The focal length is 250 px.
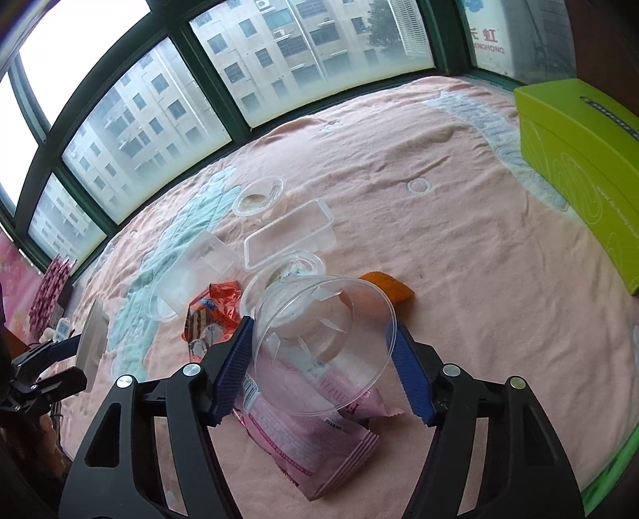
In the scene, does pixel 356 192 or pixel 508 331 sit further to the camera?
pixel 356 192

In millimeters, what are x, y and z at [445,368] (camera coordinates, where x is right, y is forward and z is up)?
(43, 72, -39)

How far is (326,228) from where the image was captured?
0.24 m

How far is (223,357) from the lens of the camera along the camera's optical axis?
81 mm

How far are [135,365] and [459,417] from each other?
0.34 metres

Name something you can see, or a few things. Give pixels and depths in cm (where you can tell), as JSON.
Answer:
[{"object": "pink snack wrapper", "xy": [304, 443], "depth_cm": 10.6}, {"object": "orange wrapper", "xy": [218, 308], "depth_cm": 18.2}, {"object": "clear plastic cup", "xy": [320, 335]}]

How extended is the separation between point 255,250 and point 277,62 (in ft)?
1.71

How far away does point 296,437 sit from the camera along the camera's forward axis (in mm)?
110

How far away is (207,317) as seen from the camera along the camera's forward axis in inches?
7.06

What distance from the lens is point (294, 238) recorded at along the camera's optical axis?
0.25 meters

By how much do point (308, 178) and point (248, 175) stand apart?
0.16 meters

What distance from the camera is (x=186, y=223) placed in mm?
405

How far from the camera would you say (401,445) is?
103mm

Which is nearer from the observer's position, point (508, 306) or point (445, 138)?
point (508, 306)

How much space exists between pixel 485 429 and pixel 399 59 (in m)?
0.75

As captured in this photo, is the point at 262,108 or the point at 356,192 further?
the point at 262,108

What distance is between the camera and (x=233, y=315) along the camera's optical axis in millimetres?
180

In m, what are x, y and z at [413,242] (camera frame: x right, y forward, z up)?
(0.075, 0.192, 0.013)
